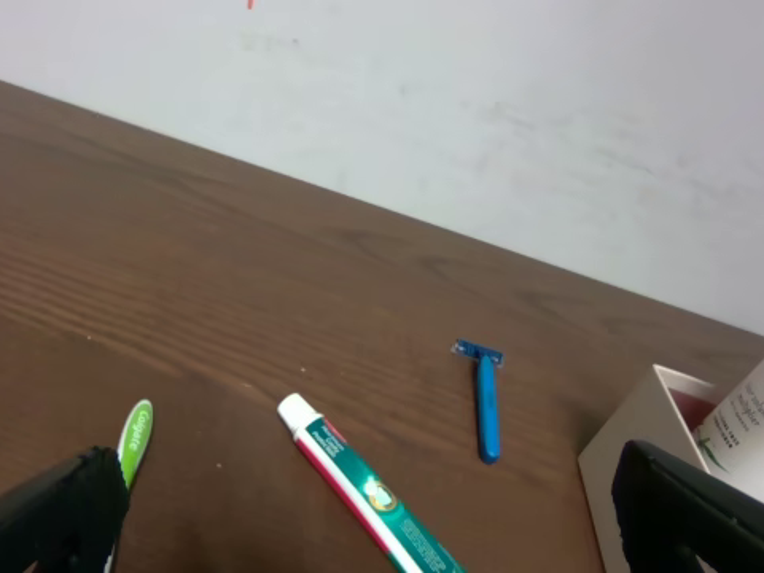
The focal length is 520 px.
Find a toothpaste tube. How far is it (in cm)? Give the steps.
Pixel: (405, 540)
Endpoints: (350, 506), (379, 480)
Span in the image = √((379 - 350)² + (506 - 480)²) = 39 px
Real span ≈ 2.0 cm
Distance = focal length × real span / span in the image = 520 × 2.0 / 39 = 26.7 cm
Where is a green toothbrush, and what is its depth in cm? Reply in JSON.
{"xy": [136, 435], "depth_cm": 26.1}
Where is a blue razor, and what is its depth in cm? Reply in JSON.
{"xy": [489, 357], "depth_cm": 40.3}
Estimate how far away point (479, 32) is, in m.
0.510
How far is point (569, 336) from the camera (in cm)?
49.4
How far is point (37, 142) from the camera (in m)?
0.501
